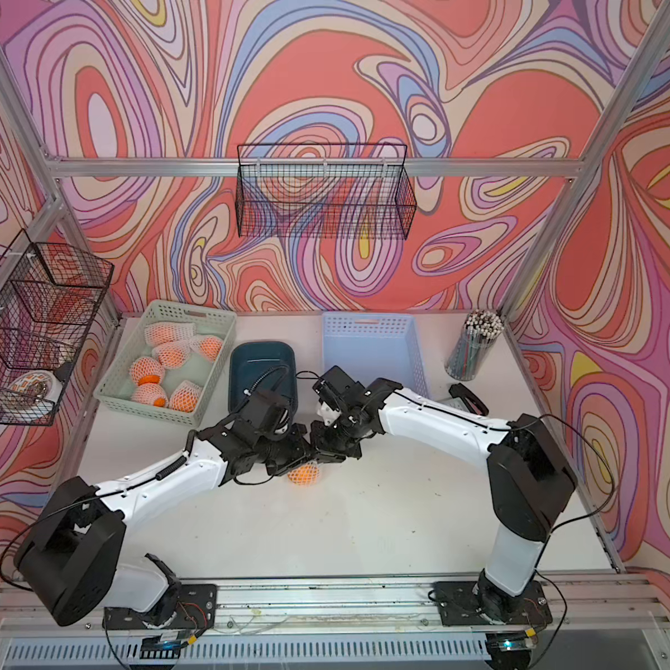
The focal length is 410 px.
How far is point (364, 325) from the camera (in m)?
1.139
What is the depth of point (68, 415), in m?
1.024
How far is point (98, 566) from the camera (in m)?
0.417
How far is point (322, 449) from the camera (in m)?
0.759
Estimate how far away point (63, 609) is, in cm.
40.9
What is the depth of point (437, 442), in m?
0.560
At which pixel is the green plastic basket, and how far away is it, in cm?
(115, 385), 102.5 cm
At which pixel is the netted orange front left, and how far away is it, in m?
(151, 394), 0.956 m
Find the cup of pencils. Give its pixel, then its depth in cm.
(481, 328), 94.0 cm
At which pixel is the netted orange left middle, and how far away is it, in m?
(144, 365), 1.010 m
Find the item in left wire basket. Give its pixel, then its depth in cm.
(41, 384), 72.2 cm
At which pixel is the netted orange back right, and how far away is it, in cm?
(208, 346), 107.1 cm
